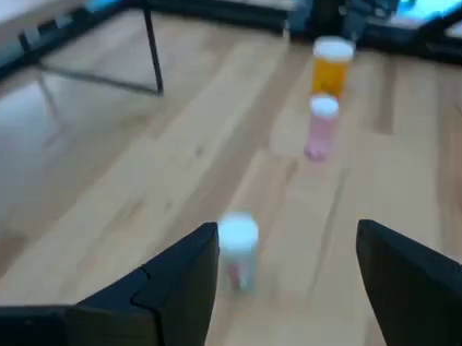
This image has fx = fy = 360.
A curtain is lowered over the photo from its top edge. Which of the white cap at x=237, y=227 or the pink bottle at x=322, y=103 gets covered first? The pink bottle
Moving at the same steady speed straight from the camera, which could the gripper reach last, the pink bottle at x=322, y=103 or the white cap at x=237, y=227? The pink bottle
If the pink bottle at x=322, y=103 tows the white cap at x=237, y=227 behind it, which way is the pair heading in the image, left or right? Right
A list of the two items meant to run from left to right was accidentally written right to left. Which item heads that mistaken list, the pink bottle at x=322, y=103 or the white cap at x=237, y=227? The pink bottle
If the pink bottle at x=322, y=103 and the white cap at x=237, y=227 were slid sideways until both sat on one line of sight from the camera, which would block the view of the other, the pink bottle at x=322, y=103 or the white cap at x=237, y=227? The white cap
